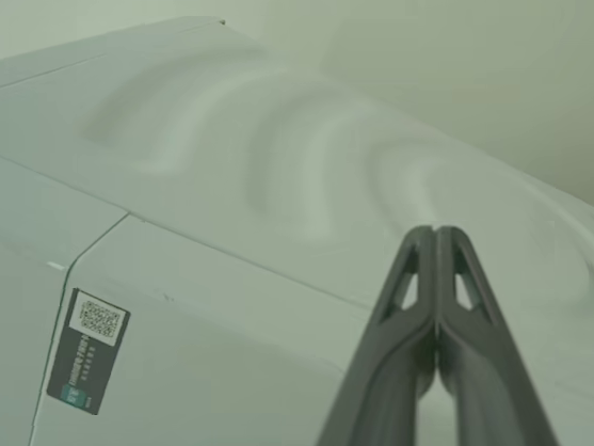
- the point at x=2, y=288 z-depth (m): 0.234
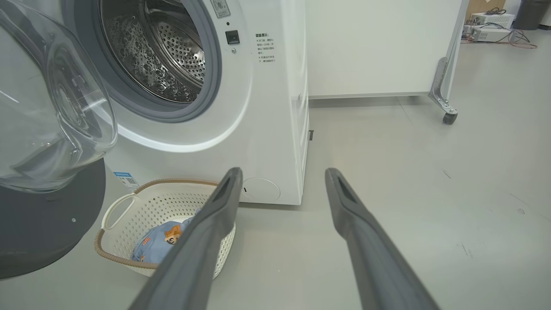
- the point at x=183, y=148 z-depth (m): 0.526
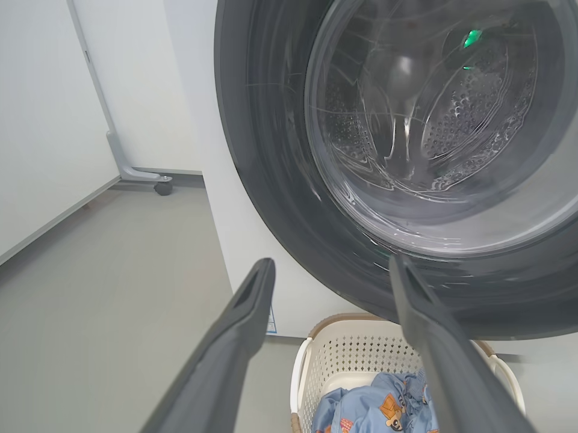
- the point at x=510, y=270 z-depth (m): 0.341
